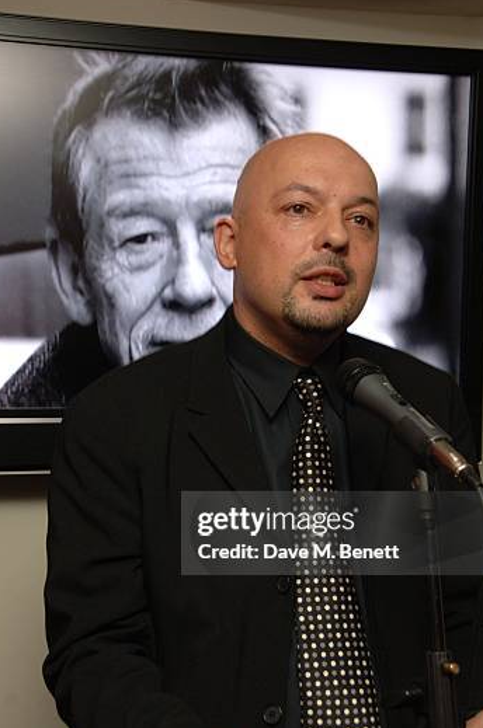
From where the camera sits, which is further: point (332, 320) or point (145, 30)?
point (145, 30)

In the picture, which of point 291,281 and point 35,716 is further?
point 35,716

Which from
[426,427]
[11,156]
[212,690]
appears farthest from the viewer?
[11,156]

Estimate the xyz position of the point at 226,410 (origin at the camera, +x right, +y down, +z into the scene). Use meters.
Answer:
(-0.02, 0.06, 1.55)

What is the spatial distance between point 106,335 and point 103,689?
107 cm

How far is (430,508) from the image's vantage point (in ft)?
3.81

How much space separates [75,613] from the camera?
1.43 meters

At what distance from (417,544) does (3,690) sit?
121 cm

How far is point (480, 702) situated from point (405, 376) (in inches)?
19.9

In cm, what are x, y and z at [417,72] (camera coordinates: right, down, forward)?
(39, -64, 244)

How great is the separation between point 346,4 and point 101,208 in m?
0.78

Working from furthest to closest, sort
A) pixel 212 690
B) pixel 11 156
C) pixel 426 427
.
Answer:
pixel 11 156
pixel 212 690
pixel 426 427

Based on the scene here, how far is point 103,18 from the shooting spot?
2422 mm

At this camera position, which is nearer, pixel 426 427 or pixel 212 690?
pixel 426 427

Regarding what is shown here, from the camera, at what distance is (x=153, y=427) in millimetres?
1556

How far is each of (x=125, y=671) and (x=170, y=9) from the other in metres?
1.60

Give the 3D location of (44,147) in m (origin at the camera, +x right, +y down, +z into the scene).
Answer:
(-0.40, -0.44, 2.25)

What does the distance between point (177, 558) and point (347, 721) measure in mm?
307

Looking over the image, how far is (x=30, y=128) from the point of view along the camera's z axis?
224 centimetres

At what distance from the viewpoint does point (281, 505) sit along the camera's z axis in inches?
58.6

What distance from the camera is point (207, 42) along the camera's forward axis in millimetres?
2316

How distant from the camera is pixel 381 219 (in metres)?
2.43

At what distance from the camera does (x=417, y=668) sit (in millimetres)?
1520
